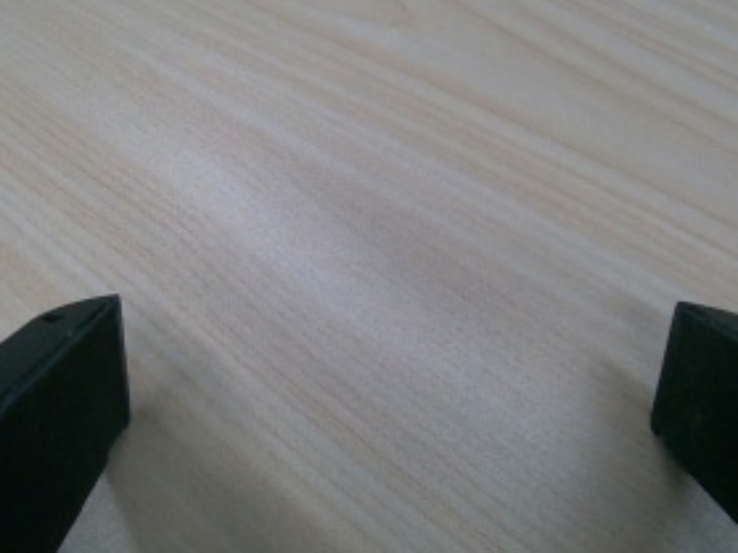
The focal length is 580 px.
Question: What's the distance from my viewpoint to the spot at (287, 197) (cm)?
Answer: 12.0 centimeters.

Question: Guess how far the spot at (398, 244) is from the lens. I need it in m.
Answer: 0.116 meters.

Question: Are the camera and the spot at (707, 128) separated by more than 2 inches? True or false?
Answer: True.

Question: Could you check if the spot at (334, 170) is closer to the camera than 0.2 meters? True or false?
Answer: True.

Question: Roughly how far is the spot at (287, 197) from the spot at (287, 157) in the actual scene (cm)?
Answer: 1.1 centimeters.

